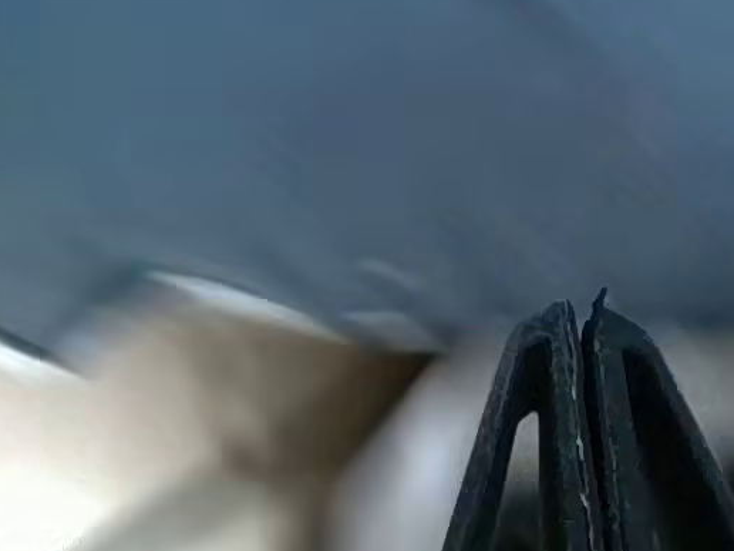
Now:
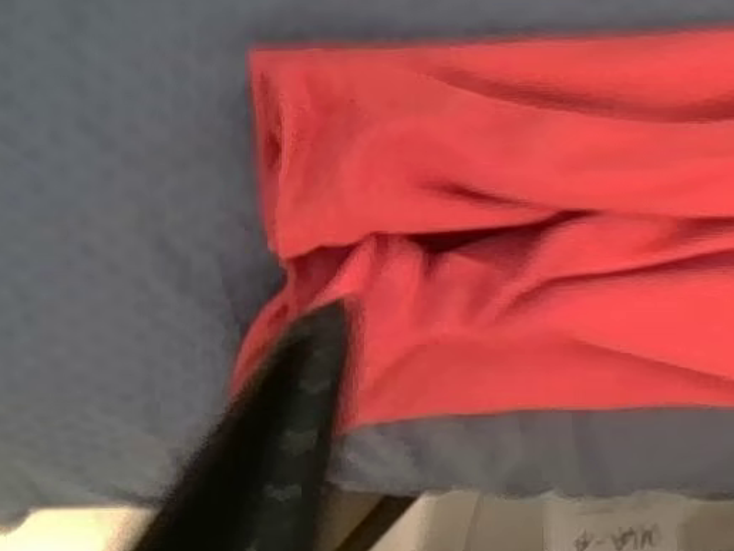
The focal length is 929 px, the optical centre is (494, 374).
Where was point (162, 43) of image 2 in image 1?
out of view
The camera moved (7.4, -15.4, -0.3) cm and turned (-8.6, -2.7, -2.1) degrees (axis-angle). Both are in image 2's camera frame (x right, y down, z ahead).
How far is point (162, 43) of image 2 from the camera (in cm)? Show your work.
Match in image 1: out of view, so can't triangulate
Depth ≈ 25.1 cm
